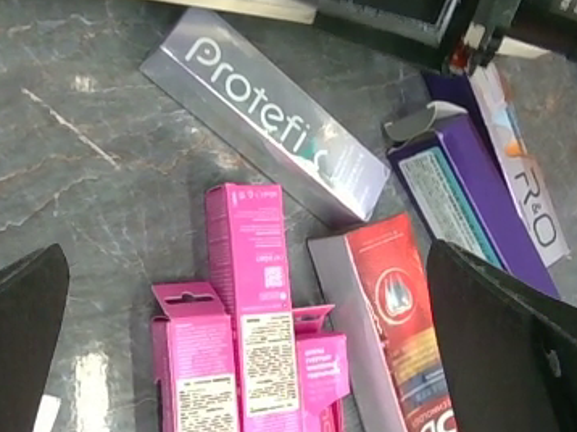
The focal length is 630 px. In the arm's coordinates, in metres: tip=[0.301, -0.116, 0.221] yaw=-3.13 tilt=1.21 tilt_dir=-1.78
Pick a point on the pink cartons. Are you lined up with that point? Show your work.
Pink cartons: pixel (244, 374)
Where the gripper would land if it went straight down: (40, 311)
Offset right in the image ≈ 0.105 m
Offset up in the image ≈ -0.031 m
Image right, in the arm's axes = (cos(yaw), sin(yaw)) = (cos(-3.13), sin(-3.13)) = (-1.000, -0.012)
Image up, in the arm's axes = (-sin(yaw), cos(yaw)) = (0.012, -1.000)
Move = offset right * image right + offset up * image up = 0.105 * (-1.000, -0.012) + (-0.031) * (0.012, -1.000) = (-0.105, 0.030) m
Target = tip + move = (0.301, -0.116) + (-0.105, 0.030) = (0.196, -0.086) m
Length of the move = sqrt((-0.105)^2 + 0.030^2) = 0.109 m
Lined up (within 0.02 m)? 0.109 >= 0.02, so no
